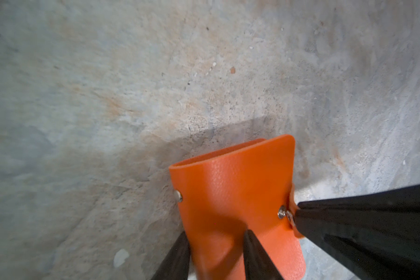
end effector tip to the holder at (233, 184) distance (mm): 37
